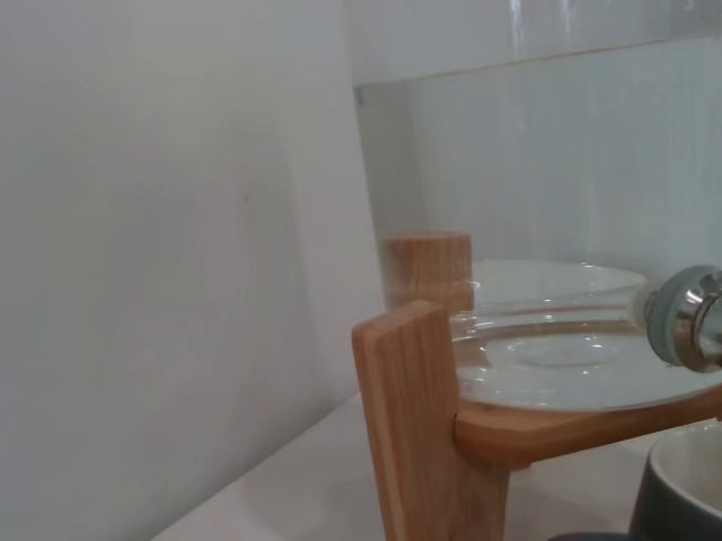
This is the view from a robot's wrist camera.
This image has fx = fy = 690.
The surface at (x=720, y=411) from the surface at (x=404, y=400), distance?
Best guess: 10.5 centimeters.
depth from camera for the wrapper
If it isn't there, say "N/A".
N/A
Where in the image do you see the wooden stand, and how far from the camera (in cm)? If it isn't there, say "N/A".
(x=434, y=428), 23.2 centimeters
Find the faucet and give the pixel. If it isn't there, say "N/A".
(x=688, y=319)
